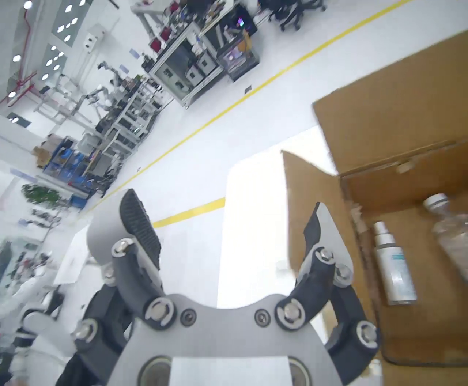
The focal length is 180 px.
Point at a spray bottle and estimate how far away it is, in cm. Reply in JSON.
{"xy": [394, 269], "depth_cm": 26.4}
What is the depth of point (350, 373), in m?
0.058
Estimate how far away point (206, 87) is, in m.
3.310
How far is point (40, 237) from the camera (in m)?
5.390
